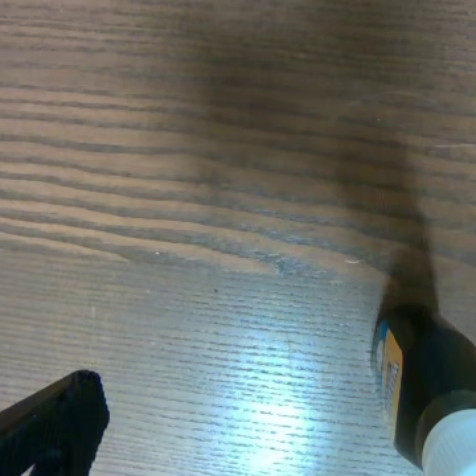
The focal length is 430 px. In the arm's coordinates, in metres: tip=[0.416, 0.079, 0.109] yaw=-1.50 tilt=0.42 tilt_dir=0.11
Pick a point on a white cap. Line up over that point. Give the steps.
White cap: at (470, 444)
Spot straight below the gripper: (301, 296)
Offset right in the image ≈ 0.043 m
Offset up in the image ≈ -0.016 m
Image right, in the arm's axes = (cos(yaw), sin(yaw)) = (cos(-1.50), sin(-1.50)) = (0.071, -0.997)
Image up, in the arm's axes = (-sin(yaw), cos(yaw)) = (0.997, 0.071)
Move = offset right · image right + offset up · image up = 0.043 · (0.071, -0.997) + (-0.016) · (0.997, 0.071) = (-0.013, -0.044) m
Goal = tip + move = (0.416, 0.079) + (-0.013, -0.044) = (0.403, 0.035) m
Length of the move = √((-0.013)² + (-0.044)²) = 0.046 m
Lined up to begin with (within 0.02 m)? 0.046 ≥ 0.02, so no
